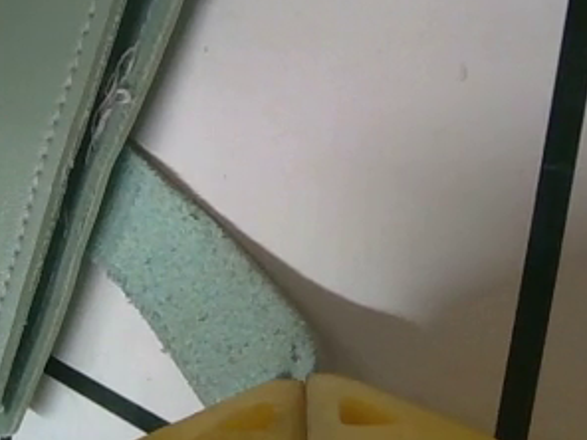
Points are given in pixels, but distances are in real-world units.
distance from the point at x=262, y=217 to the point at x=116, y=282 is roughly 3.3 centimetres
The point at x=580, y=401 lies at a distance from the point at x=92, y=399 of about 8.8 centimetres.
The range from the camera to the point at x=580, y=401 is 9.1 centimetres.
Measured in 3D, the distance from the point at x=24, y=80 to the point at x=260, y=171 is 4.1 centimetres.
